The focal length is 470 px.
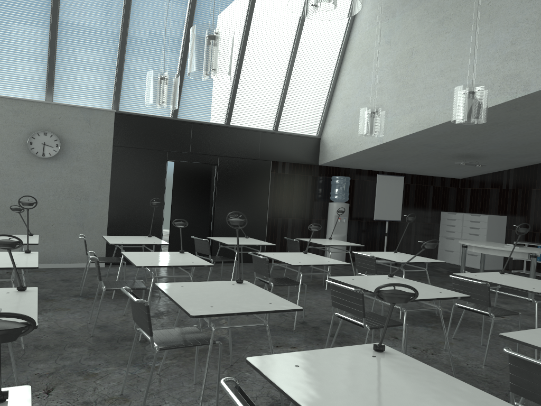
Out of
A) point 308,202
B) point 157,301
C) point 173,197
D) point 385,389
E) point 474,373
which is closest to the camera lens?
point 385,389

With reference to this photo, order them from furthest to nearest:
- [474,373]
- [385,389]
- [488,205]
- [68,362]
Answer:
[488,205] > [474,373] > [68,362] > [385,389]

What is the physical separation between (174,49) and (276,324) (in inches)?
201

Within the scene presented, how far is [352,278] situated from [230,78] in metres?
1.97

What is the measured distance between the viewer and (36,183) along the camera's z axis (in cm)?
706

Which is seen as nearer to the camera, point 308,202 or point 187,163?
point 187,163

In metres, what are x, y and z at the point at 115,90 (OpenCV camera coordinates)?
(-2.51, -1.83, 7.61)

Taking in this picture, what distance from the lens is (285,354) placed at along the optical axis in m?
1.99

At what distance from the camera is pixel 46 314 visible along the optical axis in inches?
185

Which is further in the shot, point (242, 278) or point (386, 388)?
point (242, 278)

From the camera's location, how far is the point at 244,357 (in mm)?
3820

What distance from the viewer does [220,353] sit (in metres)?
2.90

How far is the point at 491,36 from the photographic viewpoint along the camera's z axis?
6.04 meters

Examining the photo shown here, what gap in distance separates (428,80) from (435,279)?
350 cm

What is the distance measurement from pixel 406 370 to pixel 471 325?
12.6ft

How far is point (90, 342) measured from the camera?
13.0 feet

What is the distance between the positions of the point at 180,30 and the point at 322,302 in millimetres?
4943

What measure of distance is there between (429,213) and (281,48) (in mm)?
5211

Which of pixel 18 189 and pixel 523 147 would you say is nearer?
pixel 18 189

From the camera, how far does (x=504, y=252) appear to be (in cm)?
702

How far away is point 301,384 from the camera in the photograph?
66.5 inches

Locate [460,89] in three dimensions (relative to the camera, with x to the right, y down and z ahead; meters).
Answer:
(2.04, -1.22, 5.01)

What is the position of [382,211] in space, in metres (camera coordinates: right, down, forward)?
(2.35, 0.18, 9.79)
